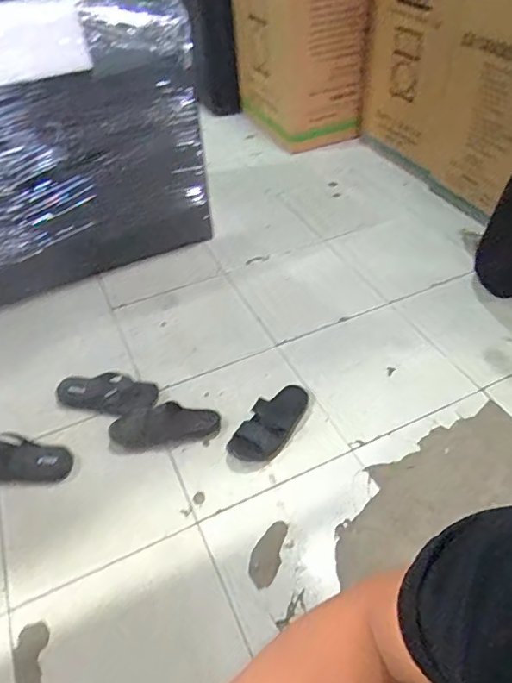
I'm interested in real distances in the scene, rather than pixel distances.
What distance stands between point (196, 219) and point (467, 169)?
98.4cm

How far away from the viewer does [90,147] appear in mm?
1507

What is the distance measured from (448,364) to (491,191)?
0.73 metres

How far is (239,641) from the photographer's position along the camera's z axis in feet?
3.02

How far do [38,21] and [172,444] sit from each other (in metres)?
1.12

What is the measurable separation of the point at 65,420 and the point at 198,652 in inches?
25.69

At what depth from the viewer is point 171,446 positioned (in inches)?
48.35

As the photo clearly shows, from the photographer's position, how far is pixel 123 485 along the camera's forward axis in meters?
1.17

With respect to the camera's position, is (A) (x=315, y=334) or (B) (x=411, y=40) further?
(B) (x=411, y=40)

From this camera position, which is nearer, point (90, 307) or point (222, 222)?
point (90, 307)

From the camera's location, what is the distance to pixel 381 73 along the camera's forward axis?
81.18 inches

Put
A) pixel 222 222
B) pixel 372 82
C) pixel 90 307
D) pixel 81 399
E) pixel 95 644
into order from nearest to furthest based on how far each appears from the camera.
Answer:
pixel 95 644
pixel 81 399
pixel 90 307
pixel 222 222
pixel 372 82

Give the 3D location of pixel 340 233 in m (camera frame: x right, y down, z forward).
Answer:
(0.318, -0.405, 1.856)

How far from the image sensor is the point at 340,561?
1.03 m

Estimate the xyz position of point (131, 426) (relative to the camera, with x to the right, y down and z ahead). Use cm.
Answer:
(-31.5, 21.5, 125.4)

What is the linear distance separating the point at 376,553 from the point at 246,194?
1.40m

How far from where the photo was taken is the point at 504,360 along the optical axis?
4.584 ft

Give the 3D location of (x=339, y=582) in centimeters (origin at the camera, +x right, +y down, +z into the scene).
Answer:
(16.8, 48.7, 100.1)

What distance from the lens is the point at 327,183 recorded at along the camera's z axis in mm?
2128

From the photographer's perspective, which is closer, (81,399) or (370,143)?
(81,399)

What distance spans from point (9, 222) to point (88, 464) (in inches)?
31.78

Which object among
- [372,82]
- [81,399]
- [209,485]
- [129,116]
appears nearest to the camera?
[209,485]

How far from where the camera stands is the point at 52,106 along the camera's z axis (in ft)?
4.55
